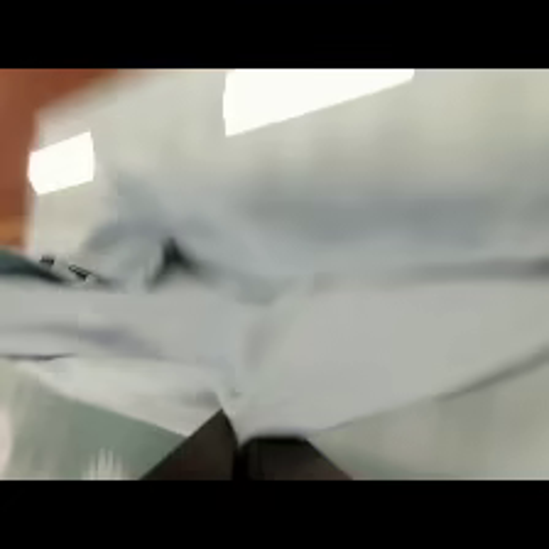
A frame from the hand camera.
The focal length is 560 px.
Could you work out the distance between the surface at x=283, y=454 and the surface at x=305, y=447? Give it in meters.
roughly 0.008 m
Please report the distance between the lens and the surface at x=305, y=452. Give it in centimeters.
Depth: 14.8 cm.
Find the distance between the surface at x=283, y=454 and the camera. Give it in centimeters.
It's roughly 14.7 cm from the lens.
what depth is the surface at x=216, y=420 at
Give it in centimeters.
Estimated at 17.3 cm.
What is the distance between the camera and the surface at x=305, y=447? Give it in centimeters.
I'd say 15.2 cm.
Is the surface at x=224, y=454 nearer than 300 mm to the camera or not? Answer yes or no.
yes
